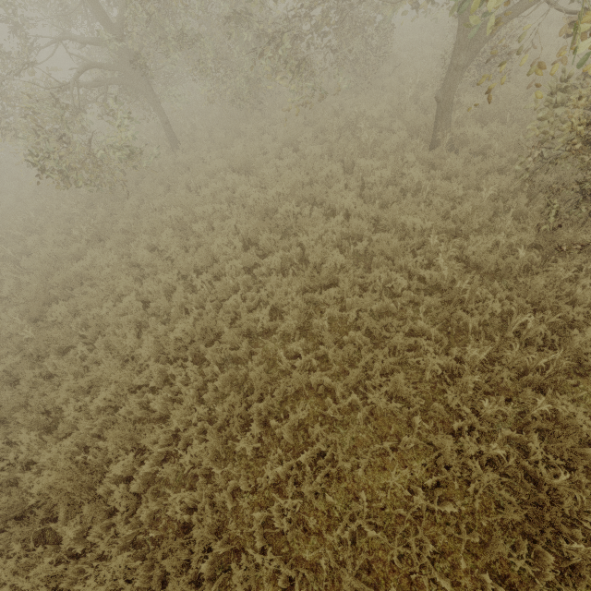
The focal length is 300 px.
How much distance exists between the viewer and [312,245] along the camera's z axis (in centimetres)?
767

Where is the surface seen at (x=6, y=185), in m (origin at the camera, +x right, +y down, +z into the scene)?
(-13.78, -5.25, 14.07)

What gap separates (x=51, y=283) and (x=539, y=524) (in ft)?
41.1

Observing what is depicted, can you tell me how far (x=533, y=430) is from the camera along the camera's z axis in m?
4.13

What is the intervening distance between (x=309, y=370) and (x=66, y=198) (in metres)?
11.6

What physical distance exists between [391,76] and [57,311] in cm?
1383

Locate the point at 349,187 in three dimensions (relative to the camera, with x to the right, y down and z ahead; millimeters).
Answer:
(1562, -3112, 8547)

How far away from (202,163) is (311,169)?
4447 millimetres

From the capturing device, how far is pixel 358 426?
16.4 ft

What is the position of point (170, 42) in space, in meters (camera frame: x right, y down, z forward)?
(-3.68, -7.43, 8.70)

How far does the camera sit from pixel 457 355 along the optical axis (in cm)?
520

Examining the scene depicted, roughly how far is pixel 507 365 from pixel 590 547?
2315 millimetres

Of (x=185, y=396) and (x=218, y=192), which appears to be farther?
(x=218, y=192)

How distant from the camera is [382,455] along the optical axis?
15.3 ft

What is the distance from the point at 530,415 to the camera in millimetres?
4273

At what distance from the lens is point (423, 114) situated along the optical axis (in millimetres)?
9945

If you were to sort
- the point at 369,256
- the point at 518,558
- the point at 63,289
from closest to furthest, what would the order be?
the point at 518,558 → the point at 369,256 → the point at 63,289

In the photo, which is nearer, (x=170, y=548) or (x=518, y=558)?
(x=518, y=558)

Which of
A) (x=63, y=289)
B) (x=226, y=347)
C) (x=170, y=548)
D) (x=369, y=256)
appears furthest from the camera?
(x=63, y=289)

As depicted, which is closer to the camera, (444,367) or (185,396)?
(444,367)

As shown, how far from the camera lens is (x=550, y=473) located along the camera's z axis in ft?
13.4

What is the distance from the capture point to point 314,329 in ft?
19.5

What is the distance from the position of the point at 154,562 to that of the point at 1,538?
3.06 metres
